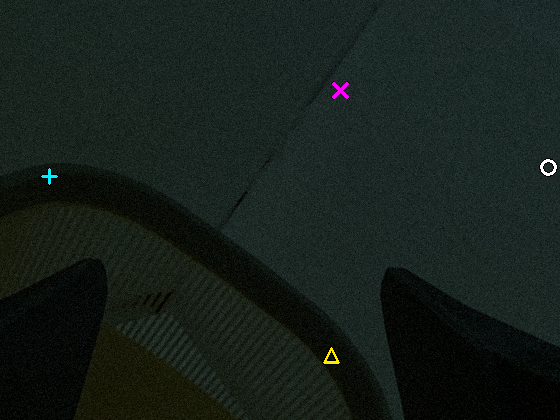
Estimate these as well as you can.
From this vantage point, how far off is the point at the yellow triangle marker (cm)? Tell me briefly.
Maybe 32.0 centimetres.
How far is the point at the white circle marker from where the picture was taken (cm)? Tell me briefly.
Roughly 48.4 centimetres from the viewpoint.
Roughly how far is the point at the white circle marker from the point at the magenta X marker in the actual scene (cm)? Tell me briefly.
approx 24.3 centimetres
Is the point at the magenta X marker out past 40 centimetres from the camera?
yep
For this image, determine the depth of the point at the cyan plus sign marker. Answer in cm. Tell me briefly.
Maybe 26.9 centimetres.
